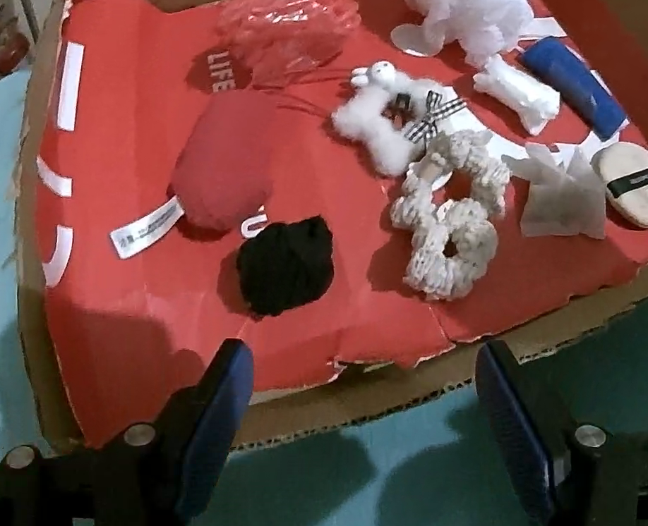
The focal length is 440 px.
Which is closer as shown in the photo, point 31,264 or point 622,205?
point 31,264

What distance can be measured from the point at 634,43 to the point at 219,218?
0.28 meters

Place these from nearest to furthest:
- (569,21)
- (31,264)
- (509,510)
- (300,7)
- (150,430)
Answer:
(150,430) < (31,264) < (509,510) < (300,7) < (569,21)

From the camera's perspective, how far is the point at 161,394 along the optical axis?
160mm

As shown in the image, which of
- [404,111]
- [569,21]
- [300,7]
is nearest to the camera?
[300,7]

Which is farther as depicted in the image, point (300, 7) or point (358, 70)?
point (358, 70)

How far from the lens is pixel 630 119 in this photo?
21.9cm

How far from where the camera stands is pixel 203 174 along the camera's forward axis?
174 mm

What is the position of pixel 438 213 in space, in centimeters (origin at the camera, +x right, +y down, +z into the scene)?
(4.7, -2.0, 17.5)

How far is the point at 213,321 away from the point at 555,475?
0.478ft

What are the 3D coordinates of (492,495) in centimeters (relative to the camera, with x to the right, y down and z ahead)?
(7.0, 10.2, 16.0)

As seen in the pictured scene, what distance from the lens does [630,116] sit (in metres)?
0.22

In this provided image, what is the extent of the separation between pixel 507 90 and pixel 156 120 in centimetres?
18.5

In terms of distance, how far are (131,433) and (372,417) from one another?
7.8cm

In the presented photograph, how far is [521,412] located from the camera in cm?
8.2

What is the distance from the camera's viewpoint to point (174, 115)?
214 millimetres

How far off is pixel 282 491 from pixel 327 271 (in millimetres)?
94

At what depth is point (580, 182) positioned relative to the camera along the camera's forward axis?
17.7 centimetres

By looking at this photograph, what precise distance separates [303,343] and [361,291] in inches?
1.28

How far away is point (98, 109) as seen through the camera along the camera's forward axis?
0.19 meters

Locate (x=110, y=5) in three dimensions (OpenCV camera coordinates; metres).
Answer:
(-0.135, -0.153, 0.209)

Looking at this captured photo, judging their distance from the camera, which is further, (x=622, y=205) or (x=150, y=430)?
(x=622, y=205)

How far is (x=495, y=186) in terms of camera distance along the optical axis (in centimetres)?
17.3
